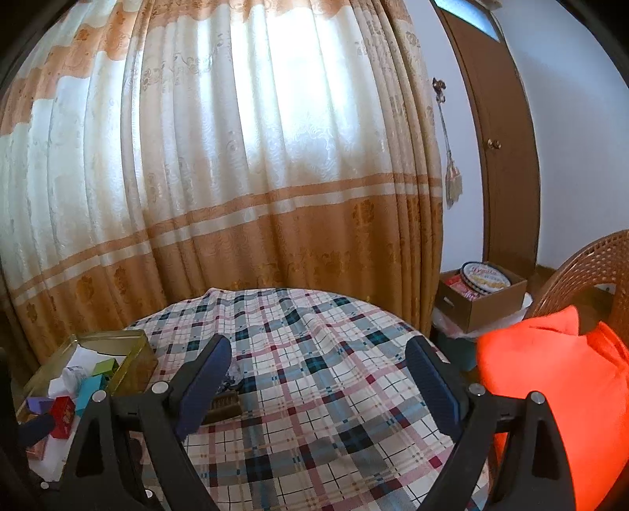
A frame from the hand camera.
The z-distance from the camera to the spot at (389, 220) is 700 mm.
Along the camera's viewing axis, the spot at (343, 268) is 771 mm out.
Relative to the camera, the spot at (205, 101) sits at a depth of 458 mm.
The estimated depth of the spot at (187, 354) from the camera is 297 mm.
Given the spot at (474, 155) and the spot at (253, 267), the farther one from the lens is the spot at (474, 155).
